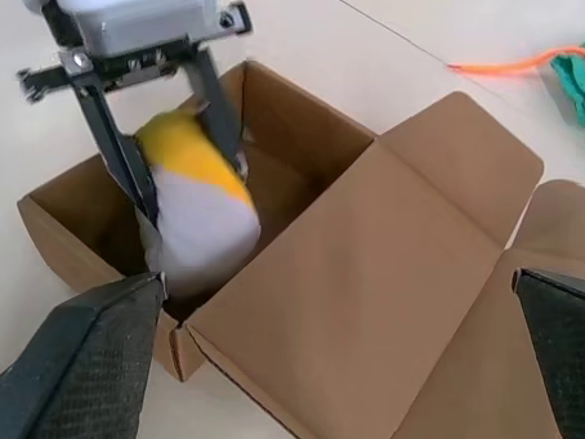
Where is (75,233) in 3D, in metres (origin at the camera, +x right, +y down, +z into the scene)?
(-0.097, 0.007, 0.233)

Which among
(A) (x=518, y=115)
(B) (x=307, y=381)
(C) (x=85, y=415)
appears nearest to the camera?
(C) (x=85, y=415)

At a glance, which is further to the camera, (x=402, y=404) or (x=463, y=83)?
(x=463, y=83)

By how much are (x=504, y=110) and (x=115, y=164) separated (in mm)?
304

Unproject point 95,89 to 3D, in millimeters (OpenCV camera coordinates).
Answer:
(-71, -47, 190)

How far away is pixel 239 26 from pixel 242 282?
0.10 metres

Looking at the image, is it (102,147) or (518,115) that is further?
(518,115)

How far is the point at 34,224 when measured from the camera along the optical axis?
210 millimetres

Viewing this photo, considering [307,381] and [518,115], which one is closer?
[307,381]

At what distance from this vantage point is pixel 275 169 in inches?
11.90

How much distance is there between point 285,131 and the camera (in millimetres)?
289

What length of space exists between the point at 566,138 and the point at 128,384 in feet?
1.25

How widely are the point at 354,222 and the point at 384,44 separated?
258 mm

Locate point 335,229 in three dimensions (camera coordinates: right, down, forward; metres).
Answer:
(0.018, 0.004, 0.212)

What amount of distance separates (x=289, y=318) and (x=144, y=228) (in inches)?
2.95

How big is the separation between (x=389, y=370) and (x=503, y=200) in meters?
0.12

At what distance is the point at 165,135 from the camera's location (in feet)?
0.70

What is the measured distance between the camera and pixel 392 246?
218 mm

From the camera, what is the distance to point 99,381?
0.233 feet

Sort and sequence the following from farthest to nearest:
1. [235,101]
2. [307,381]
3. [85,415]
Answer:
[235,101] > [307,381] > [85,415]

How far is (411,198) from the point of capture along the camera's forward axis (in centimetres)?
23.6

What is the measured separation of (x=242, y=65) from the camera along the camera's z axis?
27.5 centimetres

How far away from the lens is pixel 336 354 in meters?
0.18
